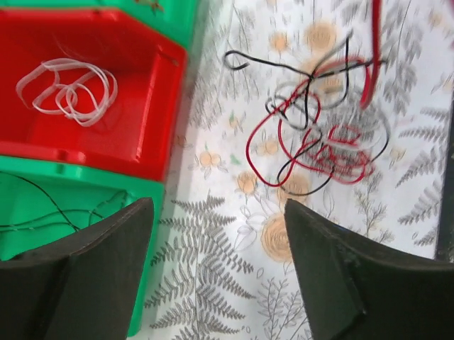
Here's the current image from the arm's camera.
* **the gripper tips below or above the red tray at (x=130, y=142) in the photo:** below
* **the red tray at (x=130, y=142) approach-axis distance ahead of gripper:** 4.5 in
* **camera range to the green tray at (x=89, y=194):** 10.4 in
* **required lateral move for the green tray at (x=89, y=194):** left
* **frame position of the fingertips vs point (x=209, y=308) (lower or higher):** higher
